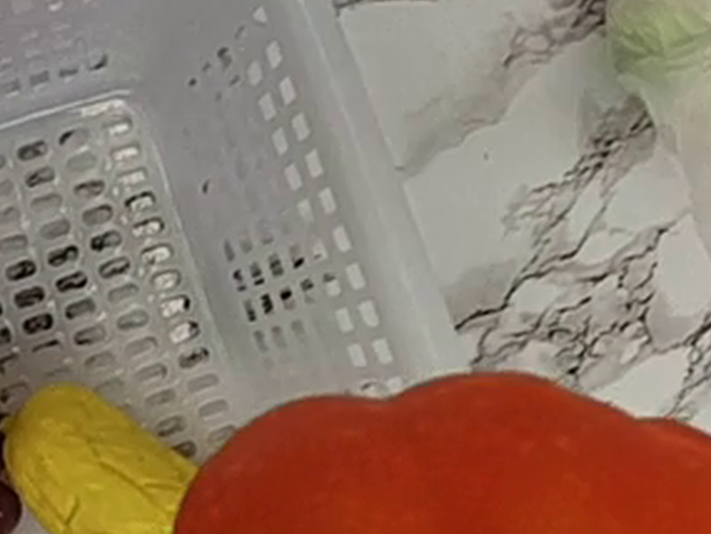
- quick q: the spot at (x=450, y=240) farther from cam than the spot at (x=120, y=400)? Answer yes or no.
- yes
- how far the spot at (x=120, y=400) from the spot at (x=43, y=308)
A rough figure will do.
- 41 millimetres
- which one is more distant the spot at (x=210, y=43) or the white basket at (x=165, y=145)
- the white basket at (x=165, y=145)
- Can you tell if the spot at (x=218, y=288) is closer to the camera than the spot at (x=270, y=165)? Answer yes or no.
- no
